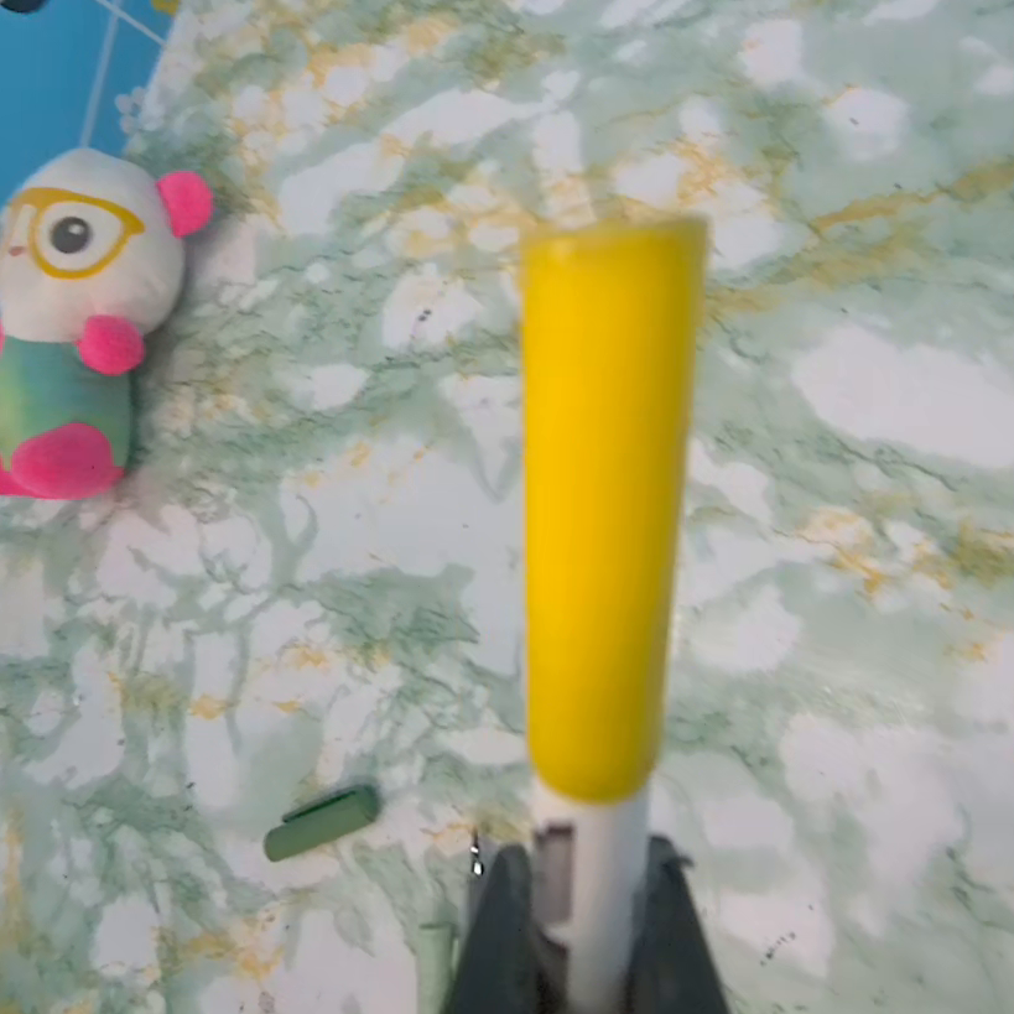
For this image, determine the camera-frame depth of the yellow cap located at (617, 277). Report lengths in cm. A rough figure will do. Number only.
5
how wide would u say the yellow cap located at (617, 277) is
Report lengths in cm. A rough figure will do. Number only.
1
